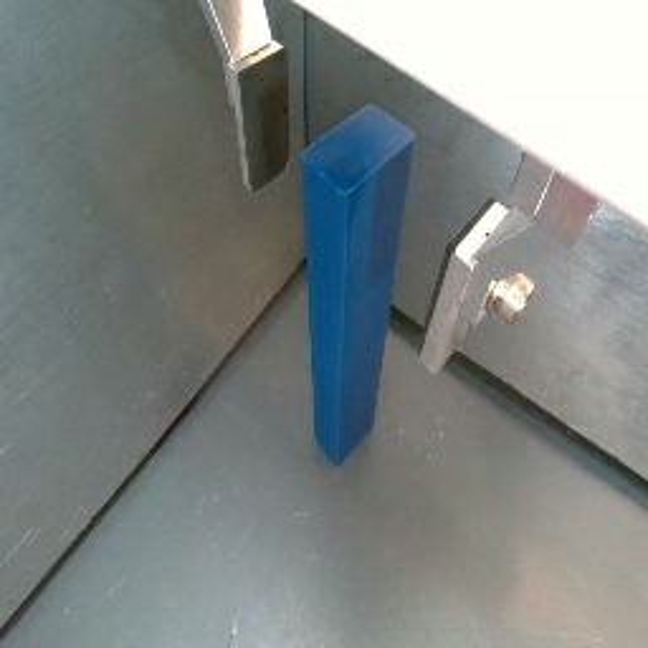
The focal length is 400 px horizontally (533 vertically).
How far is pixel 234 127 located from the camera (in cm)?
26.7

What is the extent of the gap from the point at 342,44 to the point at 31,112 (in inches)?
7.83

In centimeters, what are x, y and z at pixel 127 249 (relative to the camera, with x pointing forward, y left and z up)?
(22.7, 10.8, 3.3)

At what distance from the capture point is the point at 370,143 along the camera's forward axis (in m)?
0.123

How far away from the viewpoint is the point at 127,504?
22.5 cm

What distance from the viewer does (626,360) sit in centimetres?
21.6

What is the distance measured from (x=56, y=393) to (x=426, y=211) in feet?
0.762

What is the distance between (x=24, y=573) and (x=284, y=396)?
151 mm

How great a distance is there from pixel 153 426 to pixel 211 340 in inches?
2.05

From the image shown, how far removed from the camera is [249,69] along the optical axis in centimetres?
11.9

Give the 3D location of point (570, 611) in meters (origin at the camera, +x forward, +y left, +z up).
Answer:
(0.194, -0.126, -0.106)

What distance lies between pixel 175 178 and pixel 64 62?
0.070 m

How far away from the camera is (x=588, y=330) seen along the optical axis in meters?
0.223

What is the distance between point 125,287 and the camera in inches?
8.88

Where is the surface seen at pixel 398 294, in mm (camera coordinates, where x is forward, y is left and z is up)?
(271, -56, 16)

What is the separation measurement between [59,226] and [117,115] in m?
0.058

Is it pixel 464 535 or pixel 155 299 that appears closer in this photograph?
pixel 464 535

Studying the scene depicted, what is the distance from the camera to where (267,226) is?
0.280m

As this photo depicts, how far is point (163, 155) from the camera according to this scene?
23.9 cm

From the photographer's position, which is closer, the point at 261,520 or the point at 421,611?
the point at 421,611

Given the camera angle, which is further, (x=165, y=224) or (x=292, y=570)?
(x=165, y=224)
